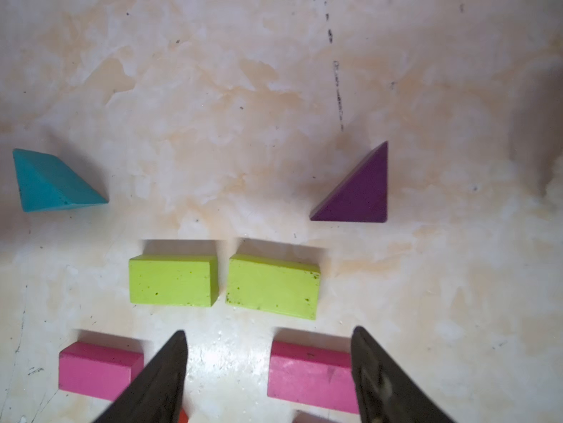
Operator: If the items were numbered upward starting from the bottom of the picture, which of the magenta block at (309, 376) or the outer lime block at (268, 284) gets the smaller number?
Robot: the magenta block
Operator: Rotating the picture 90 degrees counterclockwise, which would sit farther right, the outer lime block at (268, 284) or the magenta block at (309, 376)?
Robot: the magenta block
